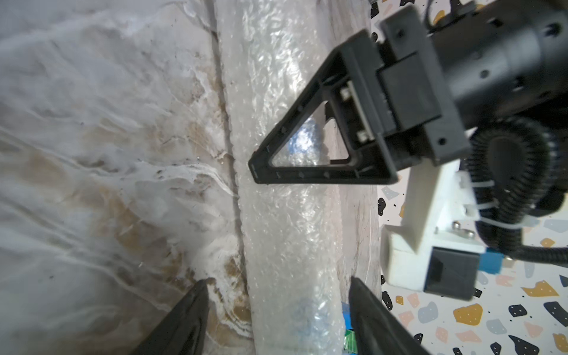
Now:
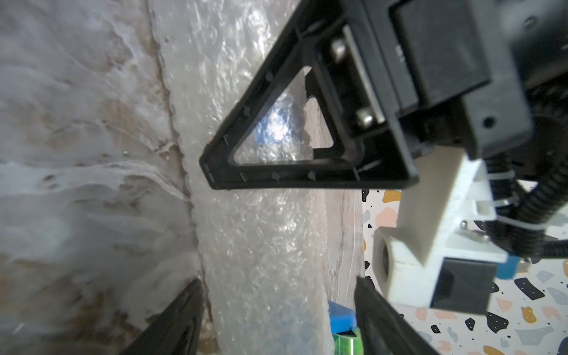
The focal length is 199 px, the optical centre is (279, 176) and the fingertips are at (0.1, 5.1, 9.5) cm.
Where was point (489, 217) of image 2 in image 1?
[474, 218]
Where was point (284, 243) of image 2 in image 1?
[305, 225]
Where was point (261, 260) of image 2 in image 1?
[288, 238]
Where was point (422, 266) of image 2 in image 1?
[415, 254]
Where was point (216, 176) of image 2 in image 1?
[259, 174]
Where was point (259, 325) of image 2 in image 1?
[285, 289]
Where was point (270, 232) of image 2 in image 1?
[296, 216]
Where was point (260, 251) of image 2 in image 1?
[287, 230]
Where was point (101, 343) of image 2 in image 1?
[179, 288]
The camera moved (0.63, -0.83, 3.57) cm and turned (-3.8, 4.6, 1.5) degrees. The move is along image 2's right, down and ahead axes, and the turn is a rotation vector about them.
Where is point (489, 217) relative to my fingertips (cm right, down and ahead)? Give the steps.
In image 1: (474, 218)
Lens distortion: small
Without the rotation = (474, 218) rotated by (3.8, -4.6, -1.5) degrees = (444, 197)
Disparity in x = 444 − 489 = -45 px
Pixels from centre = 444 − 279 = 165 px
Depth = (focal length × move right − pixels from centre × move ahead) ÷ disparity = (199 × 0.63 − 165 × 3.57) ÷ (-45) = (125.37 − 589.05) ÷ (-45) = -463.68 ÷ (-45) = 10.3 cm
Right of the camera = (x − centre x) × depth ÷ focal length = (489 − 279) × 10.3 ÷ 199 = 10.9 cm
Down from the camera = (y − centre y) × depth ÷ focal length = (217 − 176) × 10.3 ÷ 199 = 2.1 cm
From the fingertips = (right, down, depth) − fingertips = (10.9, 2.1, 10.3) − (0.1, 5.1, 9.5) = (10.8, -3.0, 0.8) cm
Is that point where the fingertips would close? no
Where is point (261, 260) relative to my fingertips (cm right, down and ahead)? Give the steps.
In image 1: (288, 238)
Lens distortion: small
Without the rotation = (288, 238) rotated by (3.8, -4.6, -1.5) degrees = (273, 224)
Disparity in y = 224 − 260 = -36 px
Pixels from centre = 224 − 176 = 48 px
Depth = (focal length × move down − pixels from centre × move ahead) ÷ disparity = (199 × (-0.83) − 48 × 3.57) ÷ (-36) = (-165.17 − 171.36) ÷ (-36) = -336.53 ÷ (-36) = 9.3 cm
Right of the camera ≈ -0.8 cm
Down from the camera ≈ 3.7 cm
From the fingertips = (right, down, depth) − fingertips = (-0.8, 3.7, 9.3) − (0.1, 5.1, 9.5) = (-0.9, -1.4, -0.2) cm
Is that point where the fingertips would close? maybe
